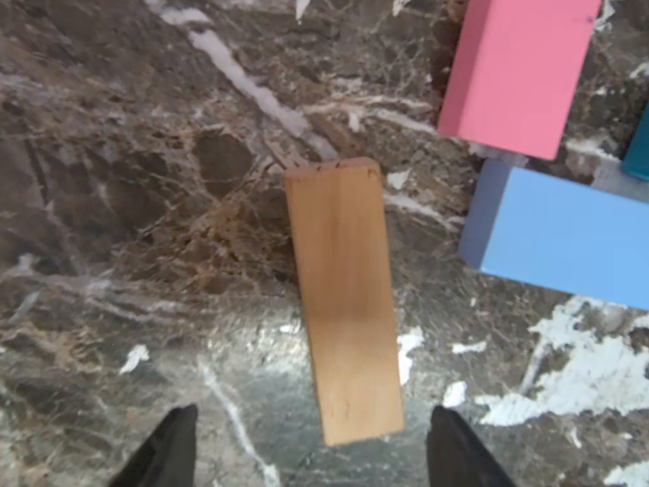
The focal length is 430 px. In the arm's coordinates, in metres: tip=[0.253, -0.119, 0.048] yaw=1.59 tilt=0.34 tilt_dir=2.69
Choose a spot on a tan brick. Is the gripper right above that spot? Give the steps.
Tan brick: pixel (343, 298)
Going straight down, the gripper lands at: (293, 342)
Gap right in the image ≈ 0.011 m
Gap up in the image ≈ 0.020 m
Image right, in the arm's axes = (cos(yaw), sin(yaw)) = (cos(1.59), sin(1.59)) = (-0.019, 1.000)
Image up, in the arm's axes = (-sin(yaw), cos(yaw)) = (-1.000, -0.019)
Move = gap right × image right + gap up × image up = 0.011 × (-0.019, 1.000) + 0.020 × (-1.000, -0.019) = (-0.020, 0.011) m
Goal = tip + move = (0.253, -0.119) + (-0.020, 0.011) = (0.233, -0.108) m
Length of the move = √((-0.020)² + 0.011²) = 0.023 m
Lined up (within 0.02 m)? 0.023 ≥ 0.02, so no
